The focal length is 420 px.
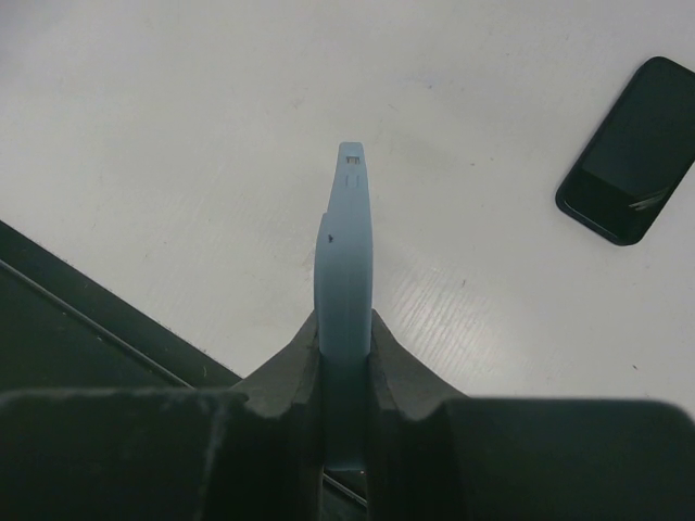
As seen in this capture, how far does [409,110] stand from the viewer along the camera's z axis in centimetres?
36.7

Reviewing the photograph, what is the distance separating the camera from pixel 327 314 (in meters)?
0.108

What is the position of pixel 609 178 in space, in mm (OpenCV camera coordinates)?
(214, -72, 345)

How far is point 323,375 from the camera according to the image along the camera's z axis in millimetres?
112

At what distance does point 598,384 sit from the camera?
344 mm

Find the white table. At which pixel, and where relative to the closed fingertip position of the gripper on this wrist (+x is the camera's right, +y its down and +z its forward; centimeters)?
[163, 119], offset (-16.6, -15.0, 23.1)

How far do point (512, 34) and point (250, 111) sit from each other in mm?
238

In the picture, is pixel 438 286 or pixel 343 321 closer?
pixel 343 321

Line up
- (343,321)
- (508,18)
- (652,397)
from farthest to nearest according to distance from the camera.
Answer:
(508,18)
(652,397)
(343,321)

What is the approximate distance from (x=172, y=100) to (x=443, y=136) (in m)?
0.245

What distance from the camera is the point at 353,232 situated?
10.5cm

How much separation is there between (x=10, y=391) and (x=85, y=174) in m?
0.205

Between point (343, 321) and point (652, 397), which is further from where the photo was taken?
point (652, 397)

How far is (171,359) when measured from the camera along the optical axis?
368 millimetres

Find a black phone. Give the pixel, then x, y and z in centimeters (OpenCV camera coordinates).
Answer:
(630, 152), at (23.1, -9.4, 34.4)

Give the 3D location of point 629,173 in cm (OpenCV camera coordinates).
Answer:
(23.0, -7.6, 34.4)

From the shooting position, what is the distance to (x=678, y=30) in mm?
355

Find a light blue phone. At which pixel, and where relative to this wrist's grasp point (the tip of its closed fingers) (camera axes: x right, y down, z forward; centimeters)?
[345,233], offset (0.1, -2.6, -4.5)

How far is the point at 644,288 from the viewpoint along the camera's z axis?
0.347m

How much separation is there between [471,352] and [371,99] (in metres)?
0.233
